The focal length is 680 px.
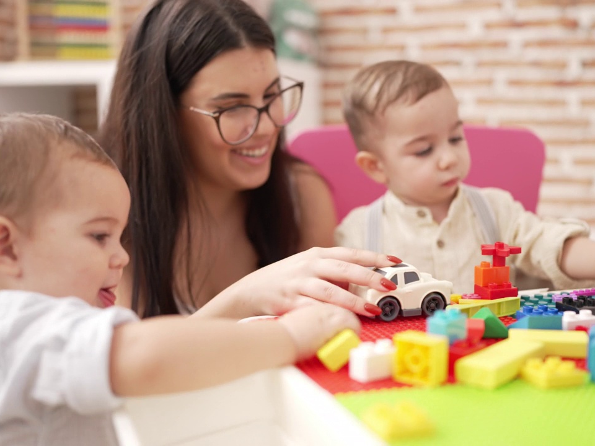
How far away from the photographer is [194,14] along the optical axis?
1.20 meters

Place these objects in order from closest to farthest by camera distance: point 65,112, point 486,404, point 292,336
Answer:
point 486,404 → point 292,336 → point 65,112

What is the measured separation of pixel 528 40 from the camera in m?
2.62

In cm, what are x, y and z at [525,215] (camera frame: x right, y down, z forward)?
(44, -1, 130)

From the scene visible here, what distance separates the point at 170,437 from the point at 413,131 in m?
0.86

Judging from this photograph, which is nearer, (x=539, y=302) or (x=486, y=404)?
(x=486, y=404)

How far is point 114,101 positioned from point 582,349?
37.7 inches

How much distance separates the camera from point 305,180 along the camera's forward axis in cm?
152

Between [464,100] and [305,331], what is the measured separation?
2.29 meters

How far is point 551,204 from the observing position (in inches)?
105

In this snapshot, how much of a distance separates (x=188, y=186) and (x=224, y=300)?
1.43 ft

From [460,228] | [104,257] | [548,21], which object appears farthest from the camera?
[548,21]

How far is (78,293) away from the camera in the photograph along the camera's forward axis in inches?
29.0

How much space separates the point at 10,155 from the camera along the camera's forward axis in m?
0.71

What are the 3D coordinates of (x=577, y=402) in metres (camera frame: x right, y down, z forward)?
(0.21, 0.14, 0.51)

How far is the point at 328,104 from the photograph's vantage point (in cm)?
299

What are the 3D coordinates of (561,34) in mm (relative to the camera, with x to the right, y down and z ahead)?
(1005, -719, 2570)

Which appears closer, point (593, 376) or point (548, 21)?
point (593, 376)

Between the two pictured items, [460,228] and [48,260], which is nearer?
[48,260]

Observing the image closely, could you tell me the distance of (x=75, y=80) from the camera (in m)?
2.60

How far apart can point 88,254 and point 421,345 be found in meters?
0.37

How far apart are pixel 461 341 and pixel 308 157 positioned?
3.50 feet

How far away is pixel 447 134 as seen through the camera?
4.23 ft
